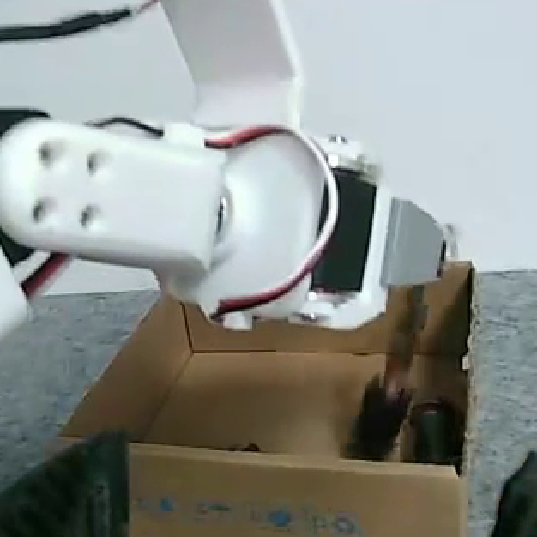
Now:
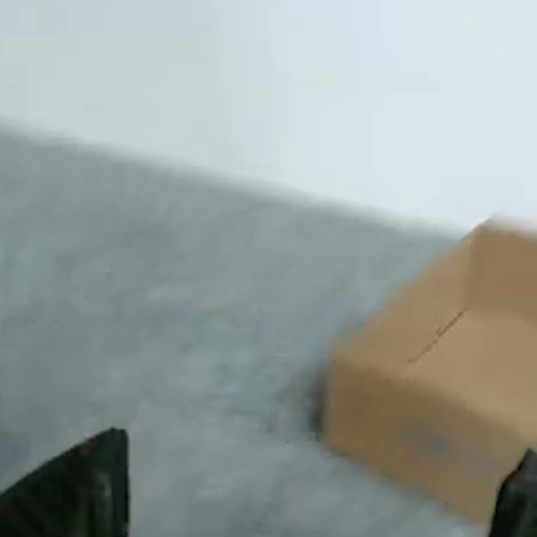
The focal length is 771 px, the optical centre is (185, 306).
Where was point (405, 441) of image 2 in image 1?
[143, 507]
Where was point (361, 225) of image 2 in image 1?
[94, 312]
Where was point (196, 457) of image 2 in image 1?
out of view
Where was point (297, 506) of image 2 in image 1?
out of view
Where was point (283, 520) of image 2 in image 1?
out of view
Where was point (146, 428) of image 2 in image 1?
out of view
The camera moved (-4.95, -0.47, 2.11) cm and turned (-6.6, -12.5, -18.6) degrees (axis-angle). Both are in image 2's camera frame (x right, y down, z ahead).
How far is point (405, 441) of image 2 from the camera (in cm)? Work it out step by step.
Match in image 1: (143, 507)
Lens distortion: small
With the camera's turn undone = (143, 507) rotated by (6.6, 12.5, 18.6) degrees = (262, 420)
Parallax in x = 262 - 405 = -143 px
Pixels from centre = 262 - 185 = 77 px
Depth = (focal length * move right - pixels from centre * move ahead) / parallax = (771 * (-4.95) - 77 * 2.11) / (-143) = (-3816.45 - 162.47) / (-143) = -3978.92 / (-143) = 27.8 cm
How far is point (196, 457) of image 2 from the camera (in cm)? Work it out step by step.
Match in image 1: out of view, so can't triangulate
Estimated depth ~ 30.8 cm
